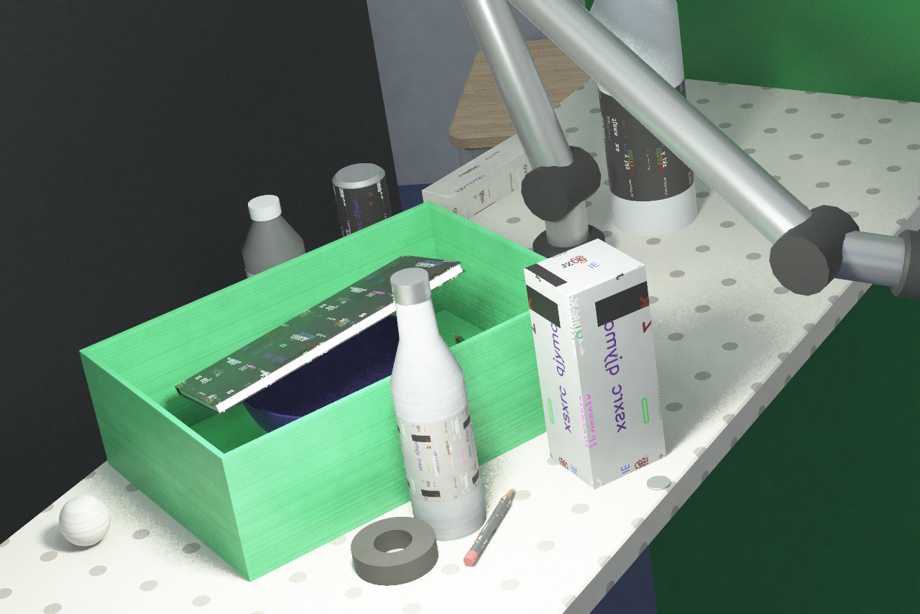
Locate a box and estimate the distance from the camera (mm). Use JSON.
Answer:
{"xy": [481, 180], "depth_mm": 2231}

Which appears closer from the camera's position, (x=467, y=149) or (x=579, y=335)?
(x=579, y=335)

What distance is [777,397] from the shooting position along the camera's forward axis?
2.64 metres

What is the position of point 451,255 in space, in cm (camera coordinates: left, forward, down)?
(0.9, 199.4, -5.0)

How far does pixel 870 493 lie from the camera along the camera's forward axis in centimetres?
263.5

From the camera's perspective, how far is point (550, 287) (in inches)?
65.78

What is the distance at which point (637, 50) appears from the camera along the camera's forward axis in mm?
2037

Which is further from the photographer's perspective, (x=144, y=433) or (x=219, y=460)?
(x=144, y=433)

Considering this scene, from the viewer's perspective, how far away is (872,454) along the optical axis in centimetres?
260.4

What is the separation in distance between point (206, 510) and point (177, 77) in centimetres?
86.2

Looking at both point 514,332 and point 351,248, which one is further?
point 351,248

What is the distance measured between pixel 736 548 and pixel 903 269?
115.0 centimetres

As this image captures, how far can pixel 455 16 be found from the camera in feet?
13.90

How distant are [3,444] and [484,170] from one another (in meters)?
0.61

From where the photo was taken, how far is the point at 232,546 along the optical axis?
1688 millimetres

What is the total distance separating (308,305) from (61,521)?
334 millimetres

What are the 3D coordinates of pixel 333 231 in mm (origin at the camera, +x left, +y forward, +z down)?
(169, 2745, -100)

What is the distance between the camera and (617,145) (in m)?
2.10
